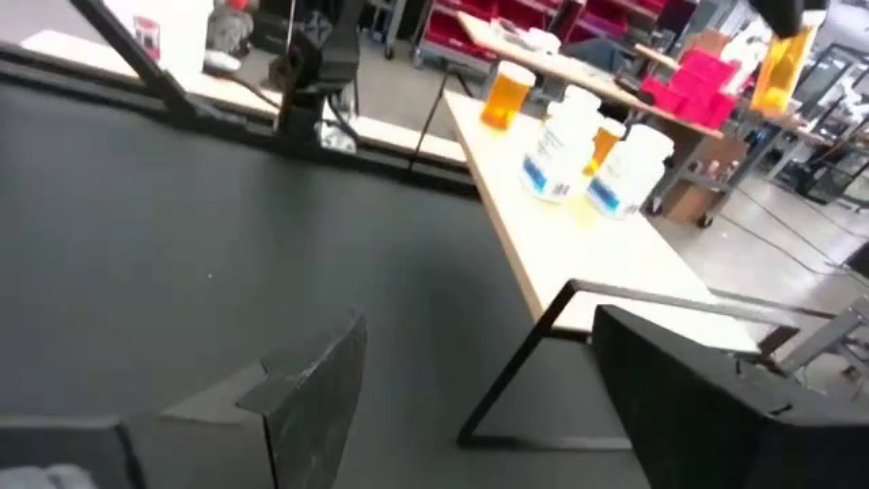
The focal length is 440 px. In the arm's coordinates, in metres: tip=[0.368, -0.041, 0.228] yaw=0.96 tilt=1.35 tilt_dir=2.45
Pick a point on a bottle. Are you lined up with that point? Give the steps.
Bottle: pixel (626, 178)
Where the gripper would land if it went straight down: below the picture
Offset right in the picture ≈ 0.195 m
Offset up in the picture ≈ 0.304 m
Picture right, in the arm's axes = (cos(yaw), sin(yaw)) = (cos(0.96), sin(0.96)) = (0.574, 0.819)
Picture up, in the arm's axes = (-sin(yaw), cos(yaw)) = (-0.819, 0.574)
Move = offset right × picture right + offset up × picture up = 0.195 × (0.574, 0.819) + 0.304 × (-0.819, 0.574) = (-0.137, 0.334) m
New position = tip + move = (0.368, -0.041) + (-0.137, 0.334) = (0.231, 0.293) m
Distance to move = √((-0.137)² + 0.334²) = 0.361 m
Lined up (within 0.02 m)? 0.361 ≥ 0.02, so no
